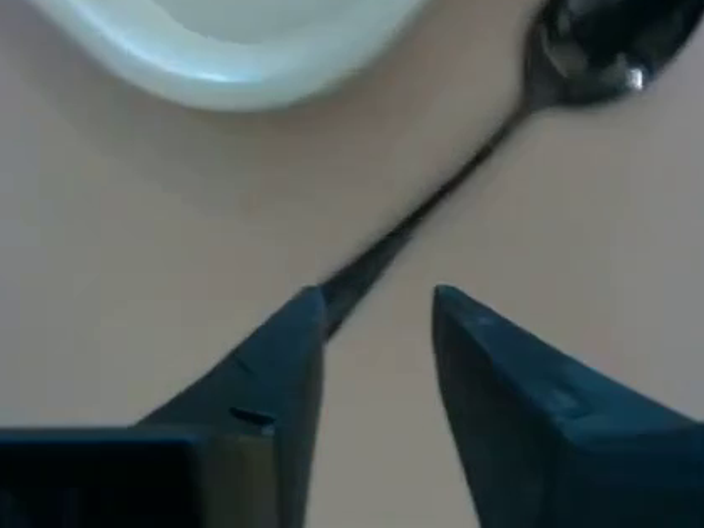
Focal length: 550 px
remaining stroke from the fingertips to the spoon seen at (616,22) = 7.2 centimetres
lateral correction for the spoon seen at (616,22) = Right
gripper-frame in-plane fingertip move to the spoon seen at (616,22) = 7.0 centimetres to the right, 5.5 centimetres up
